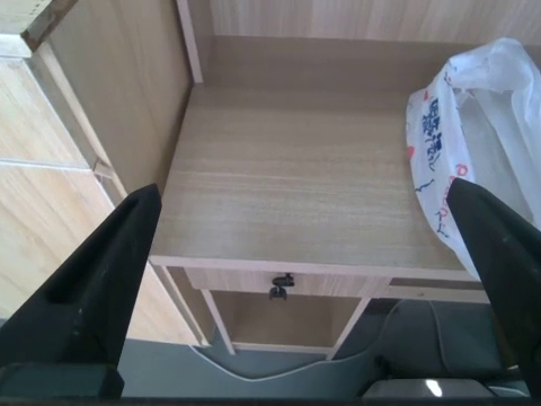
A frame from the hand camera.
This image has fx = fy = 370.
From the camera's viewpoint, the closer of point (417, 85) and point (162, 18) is point (162, 18).
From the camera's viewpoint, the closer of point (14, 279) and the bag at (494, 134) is the bag at (494, 134).
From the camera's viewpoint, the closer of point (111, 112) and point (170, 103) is point (111, 112).
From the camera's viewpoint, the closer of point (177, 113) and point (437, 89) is point (437, 89).
